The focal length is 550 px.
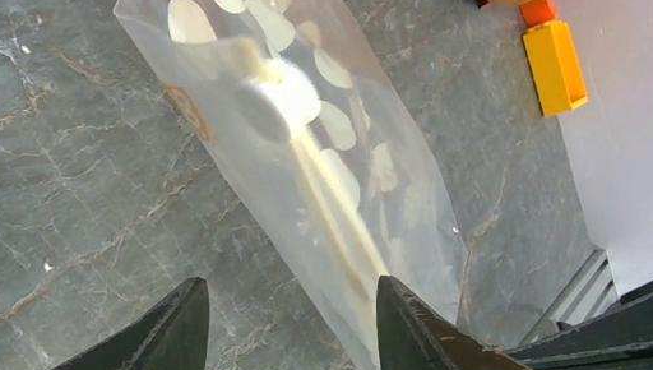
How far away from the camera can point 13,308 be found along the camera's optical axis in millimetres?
200

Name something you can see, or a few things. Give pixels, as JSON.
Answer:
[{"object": "bag", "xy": [311, 132]}]

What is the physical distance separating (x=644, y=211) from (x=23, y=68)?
0.70 meters

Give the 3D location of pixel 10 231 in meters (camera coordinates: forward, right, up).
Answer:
(0.205, -0.122, -0.018)

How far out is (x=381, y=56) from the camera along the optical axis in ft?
1.39

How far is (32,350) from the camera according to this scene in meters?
0.20

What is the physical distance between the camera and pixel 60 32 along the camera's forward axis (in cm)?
23.7

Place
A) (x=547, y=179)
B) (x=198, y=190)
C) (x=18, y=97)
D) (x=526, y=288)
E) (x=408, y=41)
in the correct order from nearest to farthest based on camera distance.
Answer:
1. (x=18, y=97)
2. (x=198, y=190)
3. (x=408, y=41)
4. (x=526, y=288)
5. (x=547, y=179)

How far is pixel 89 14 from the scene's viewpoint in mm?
249

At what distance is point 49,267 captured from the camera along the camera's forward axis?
0.21 meters

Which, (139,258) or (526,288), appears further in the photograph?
(526,288)

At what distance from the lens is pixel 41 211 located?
0.21 m

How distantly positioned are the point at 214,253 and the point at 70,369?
7.49 inches

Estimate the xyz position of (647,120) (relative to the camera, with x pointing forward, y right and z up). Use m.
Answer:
(0.670, 0.376, 0.075)

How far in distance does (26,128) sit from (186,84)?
2.95 inches

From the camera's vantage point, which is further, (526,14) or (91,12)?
(526,14)

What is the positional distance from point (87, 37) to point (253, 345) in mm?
168

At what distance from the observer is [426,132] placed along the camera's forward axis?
452 millimetres
